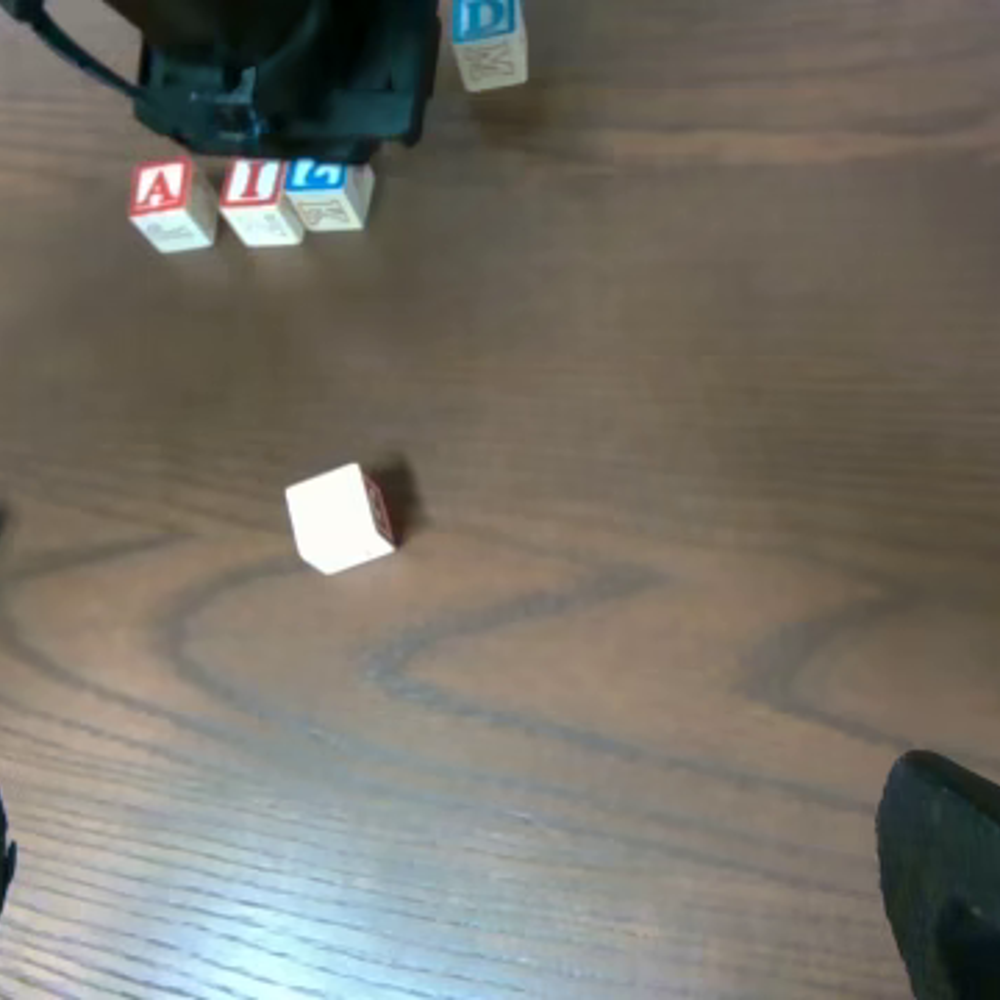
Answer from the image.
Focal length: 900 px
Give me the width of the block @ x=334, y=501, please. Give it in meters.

0.036 m or so.

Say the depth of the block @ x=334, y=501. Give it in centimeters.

That's 34.2 cm.

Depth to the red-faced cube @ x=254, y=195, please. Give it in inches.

The depth is 15.9 in.

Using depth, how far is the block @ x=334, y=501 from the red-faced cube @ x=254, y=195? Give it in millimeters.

Just about 155 mm.

